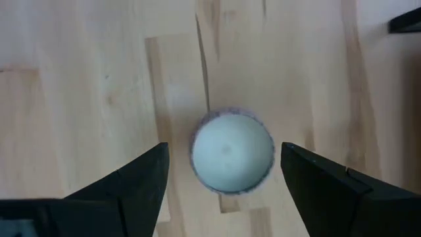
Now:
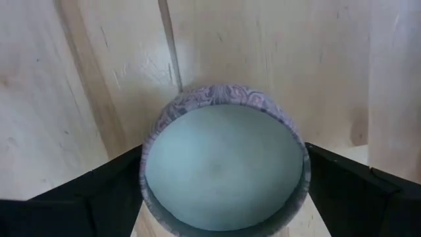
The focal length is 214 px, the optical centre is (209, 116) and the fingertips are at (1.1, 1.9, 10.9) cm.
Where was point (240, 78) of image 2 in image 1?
[240, 103]
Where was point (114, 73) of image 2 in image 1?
[172, 97]
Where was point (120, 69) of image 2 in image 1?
[175, 95]
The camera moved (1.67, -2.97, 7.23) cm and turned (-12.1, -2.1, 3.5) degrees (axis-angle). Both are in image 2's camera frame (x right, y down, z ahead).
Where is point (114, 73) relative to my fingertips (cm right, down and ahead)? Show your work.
Match in image 1: (172, 97)
Lens distortion: small
Corrected for the turn = (172, 97) rotated by (12.1, 2.1, -3.5) degrees = (176, 52)
Disparity in x = 176 - 114 = 62 px
Pixels from centre = 176 - 209 = -33 px
Depth = (focal length * move right - pixels from centre * move ahead) / disparity = (214 * 1.67 - (-33) * 7.23) / 62 = (357.38 - (-238.59)) / 62 = 595.97 / 62 = 9.6 cm
Right of the camera = (x - centre x) * depth / focal length = (114 - 209) * 9.6 / 214 = -4.3 cm
Down from the camera = (y - centre y) * depth / focal length = (73 - 116) * 9.6 / 214 = -1.9 cm
From the fingertips = (right, down, depth) - fingertips = (-4.3, -1.9, 9.6) - (1.1, 1.9, 10.9) = (-5.4, -3.8, -1.3) cm
Would the fingertips close on that exact spot? no
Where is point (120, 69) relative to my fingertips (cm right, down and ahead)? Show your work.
Match in image 1: (175, 95)
Lens distortion: small
Corrected for the turn = (175, 95) rotated by (12.1, 2.1, -3.5) degrees = (179, 50)
Disparity in x = 179 - 120 = 59 px
Pixels from centre = 179 - 209 = -30 px
Depth = (focal length * move right - pixels from centre * move ahead) / disparity = (214 * 1.67 - (-30) * 7.23) / 59 = (357.38 - (-216.9)) / 59 = 574.28 / 59 = 9.7 cm
Right of the camera = (x - centre x) * depth / focal length = (120 - 209) * 9.7 / 214 = -4.0 cm
Down from the camera = (y - centre y) * depth / focal length = (69 - 116) * 9.7 / 214 = -2.1 cm
From the fingertips = (right, down, depth) - fingertips = (-4.0, -2.1, 9.7) - (1.1, 1.9, 10.9) = (-5.1, -4.0, -1.2) cm
Would the fingertips close on that exact spot? no
